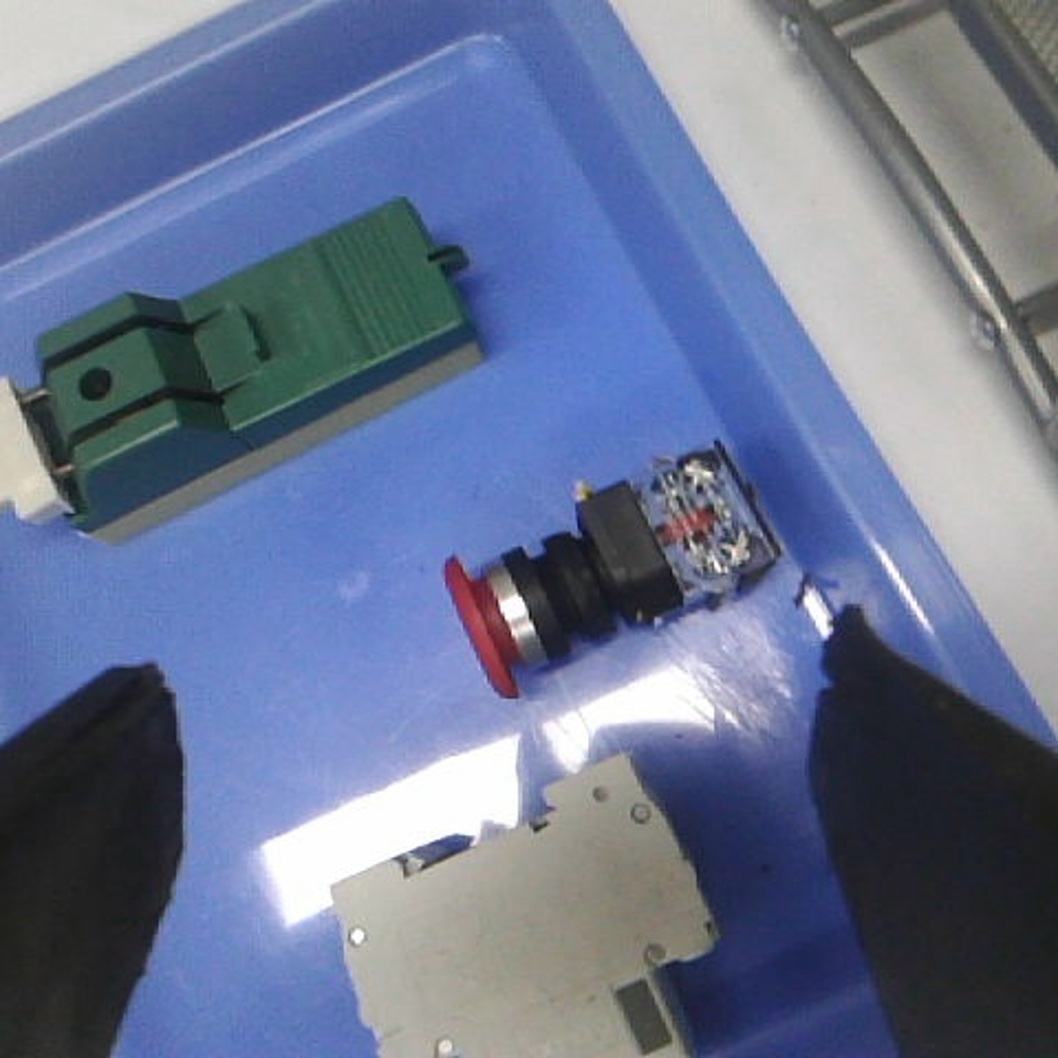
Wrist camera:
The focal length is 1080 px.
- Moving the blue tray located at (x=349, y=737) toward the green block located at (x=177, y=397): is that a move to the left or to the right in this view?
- left
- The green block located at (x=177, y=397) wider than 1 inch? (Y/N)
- Y
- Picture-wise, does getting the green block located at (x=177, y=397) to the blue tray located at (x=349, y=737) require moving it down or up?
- down
